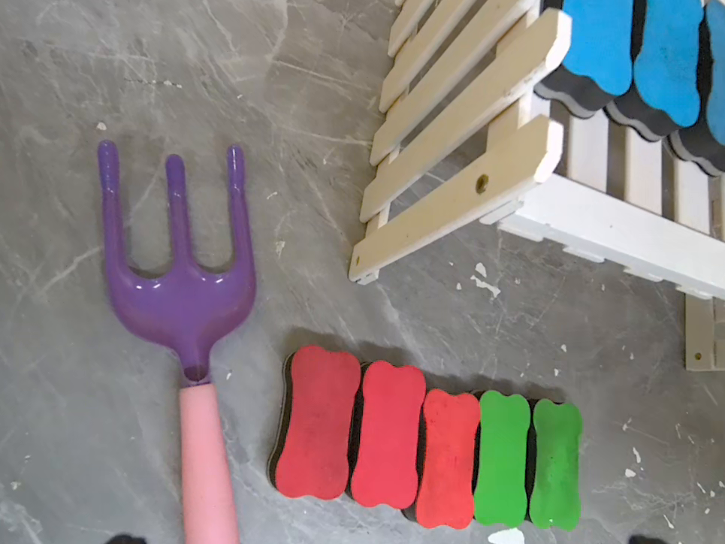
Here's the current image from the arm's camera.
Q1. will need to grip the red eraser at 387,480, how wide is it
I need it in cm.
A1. 3.4 centimeters

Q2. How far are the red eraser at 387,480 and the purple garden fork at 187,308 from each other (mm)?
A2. 135 millimeters

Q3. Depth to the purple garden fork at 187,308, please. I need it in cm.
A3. 25.6 centimeters

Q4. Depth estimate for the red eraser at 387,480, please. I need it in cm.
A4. 27.0 centimeters

